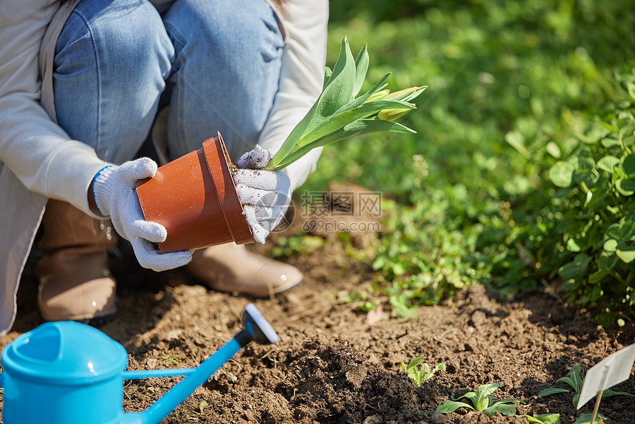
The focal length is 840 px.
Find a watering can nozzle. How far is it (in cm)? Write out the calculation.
Location: (255, 328)
Edges: (243, 311), (267, 343)
Span in the image = √((267 - 243)² + (343 - 311)²) = 40 px
Real span ≈ 4.8 cm
Depth = focal length × real span / span in the image = 840 × 4.8 / 40 = 100.8 cm
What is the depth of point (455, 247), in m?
1.460
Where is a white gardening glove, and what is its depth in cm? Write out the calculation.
Location: (131, 213)
Edges: (109, 166), (164, 269)
Span in the image = √((164 - 109)² + (269 - 166)²) = 117 px
Real span ≈ 14.8 cm
Depth = focal length × real span / span in the image = 840 × 14.8 / 117 = 106.3 cm
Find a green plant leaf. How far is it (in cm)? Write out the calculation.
Location: (345, 134)
Edges: (272, 169), (406, 126)
Span in the image = √((406 - 272)² + (169 - 126)²) = 141 px
Real span ≈ 18.6 cm
Depth = focal length × real span / span in the image = 840 × 18.6 / 141 = 110.8 cm
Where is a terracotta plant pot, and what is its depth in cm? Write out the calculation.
Location: (196, 201)
Edges: (185, 155), (207, 245)
Span in the image = √((207 - 185)² + (245 - 155)²) = 93 px
Real span ≈ 11.7 cm
Depth = focal length × real span / span in the image = 840 × 11.7 / 93 = 105.7 cm
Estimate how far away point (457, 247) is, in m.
1.460
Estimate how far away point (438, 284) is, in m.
1.360
